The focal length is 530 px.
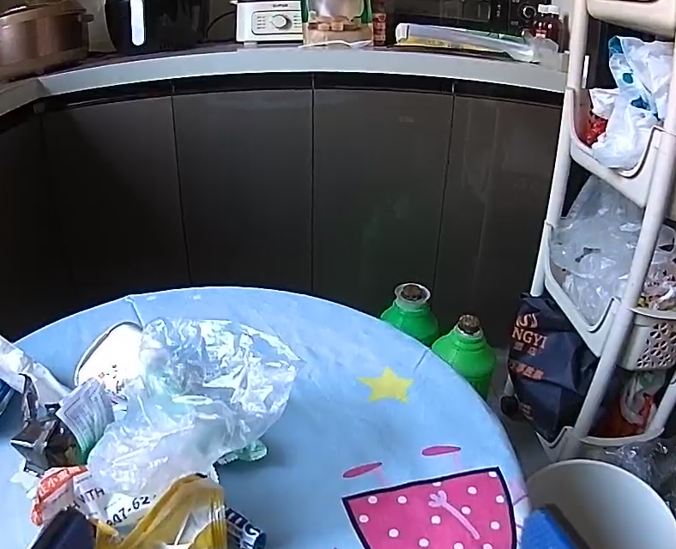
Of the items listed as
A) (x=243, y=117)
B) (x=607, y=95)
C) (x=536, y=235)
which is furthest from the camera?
(x=536, y=235)

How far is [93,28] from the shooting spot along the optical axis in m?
1.250

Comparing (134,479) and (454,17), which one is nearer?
(134,479)

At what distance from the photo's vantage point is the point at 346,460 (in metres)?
0.387

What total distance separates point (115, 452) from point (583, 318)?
32.50 inches

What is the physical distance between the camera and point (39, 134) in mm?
1031

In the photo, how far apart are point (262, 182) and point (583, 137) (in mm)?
678

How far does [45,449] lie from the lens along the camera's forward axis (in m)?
0.341

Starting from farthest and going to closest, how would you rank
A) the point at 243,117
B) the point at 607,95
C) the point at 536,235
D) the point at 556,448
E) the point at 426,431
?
the point at 536,235 > the point at 243,117 > the point at 556,448 > the point at 607,95 > the point at 426,431

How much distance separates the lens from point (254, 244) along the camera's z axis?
4.001ft

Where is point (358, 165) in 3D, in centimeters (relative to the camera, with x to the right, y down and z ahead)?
(4.5, -24.3, 115.1)

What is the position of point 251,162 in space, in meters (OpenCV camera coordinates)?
(-0.185, -0.249, 1.135)

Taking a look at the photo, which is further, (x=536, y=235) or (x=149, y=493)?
(x=536, y=235)

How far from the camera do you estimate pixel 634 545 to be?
46.7cm

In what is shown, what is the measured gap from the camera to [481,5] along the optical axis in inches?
48.26

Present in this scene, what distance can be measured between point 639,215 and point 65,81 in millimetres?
1188

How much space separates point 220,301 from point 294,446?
0.238 meters

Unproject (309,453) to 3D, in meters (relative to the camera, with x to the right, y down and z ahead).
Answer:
(-0.022, 0.138, 0.392)

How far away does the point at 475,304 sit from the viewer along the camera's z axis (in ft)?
4.397

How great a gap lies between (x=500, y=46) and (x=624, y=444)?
2.957 ft

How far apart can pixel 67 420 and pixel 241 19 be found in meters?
1.155

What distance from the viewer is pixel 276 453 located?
39.1cm

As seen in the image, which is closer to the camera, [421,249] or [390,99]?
[390,99]
